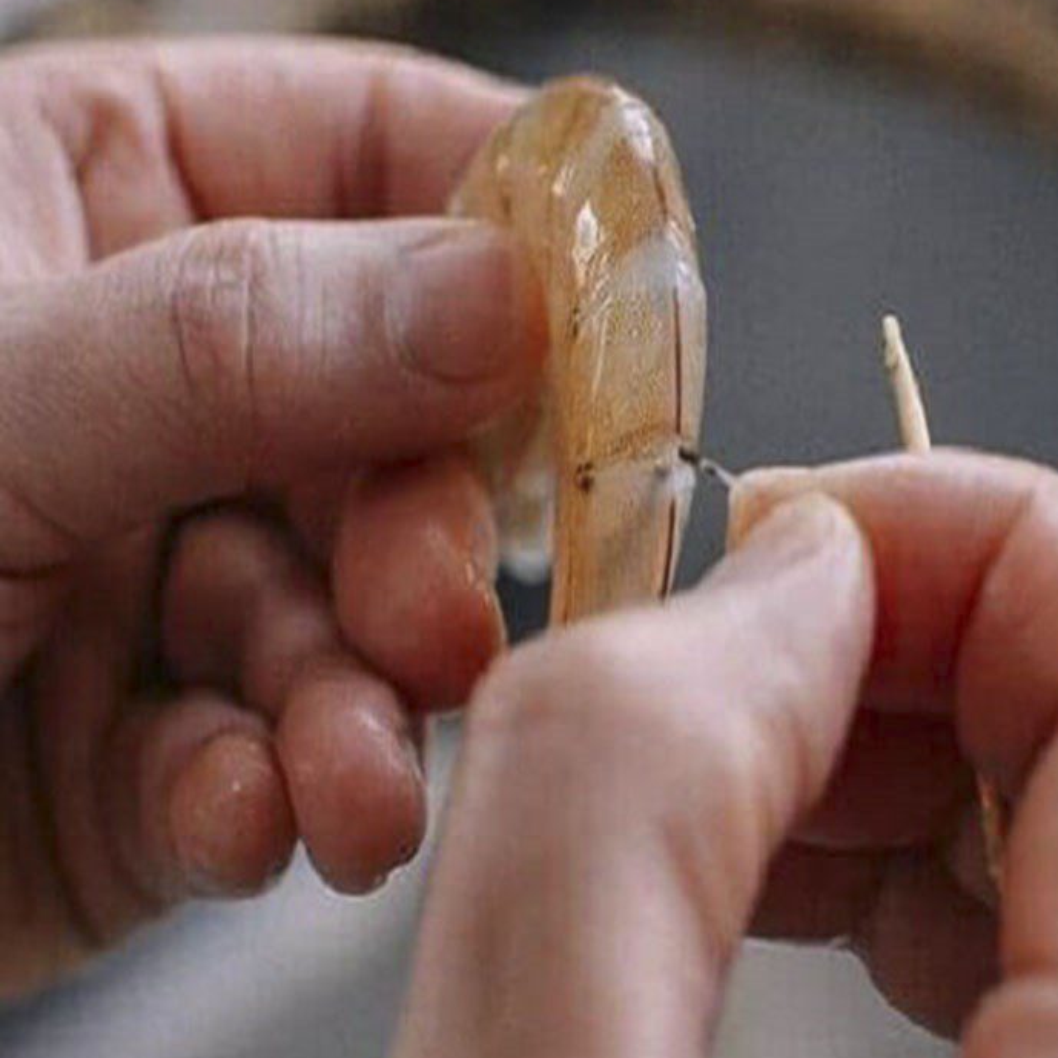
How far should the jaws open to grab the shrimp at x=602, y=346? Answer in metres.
It measures about 0.017 m.

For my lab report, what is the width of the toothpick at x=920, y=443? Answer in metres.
About 0.002 m, judging by the image.

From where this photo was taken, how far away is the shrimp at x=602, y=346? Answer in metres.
Roughly 0.436 m.

